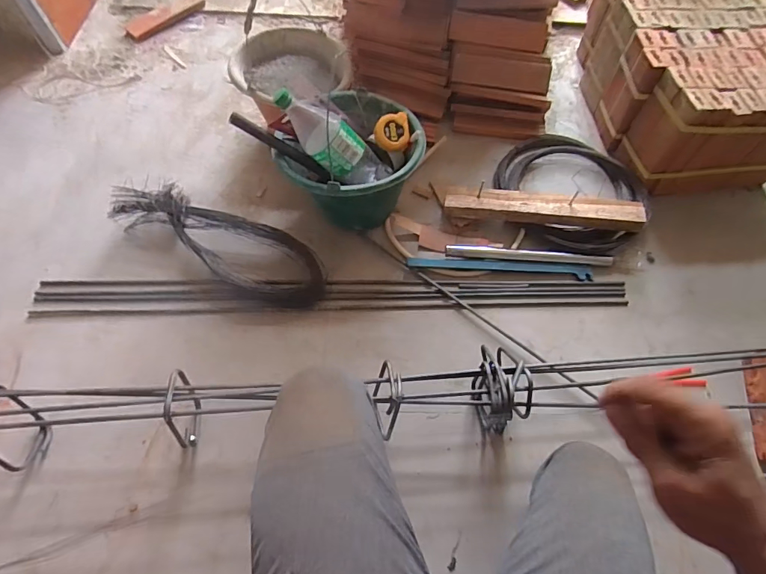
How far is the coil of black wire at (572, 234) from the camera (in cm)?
104.0
